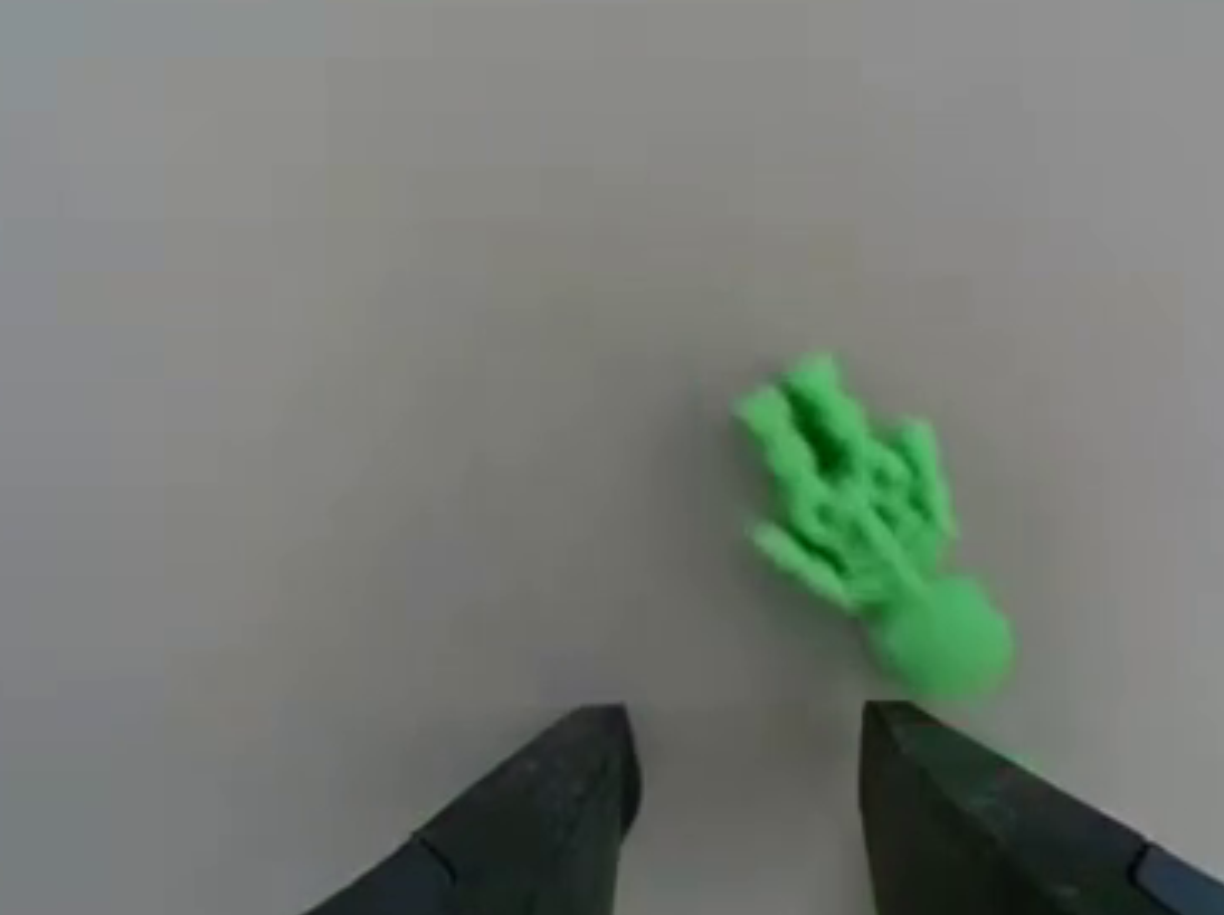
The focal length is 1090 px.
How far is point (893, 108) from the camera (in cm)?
11.3
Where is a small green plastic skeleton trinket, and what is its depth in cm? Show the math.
Pixel: (856, 541)
Opposite edges: (783, 569), (951, 503)
Apparent span = √((951 − 783)² + (569 − 503)²) = 180 px
Physical span ≈ 2.0 cm
Depth = focal length × physical span ÷ apparent span = 1090 × 2.0 ÷ 180 = 12.1 cm
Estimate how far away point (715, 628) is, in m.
0.117
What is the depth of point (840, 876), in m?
0.122
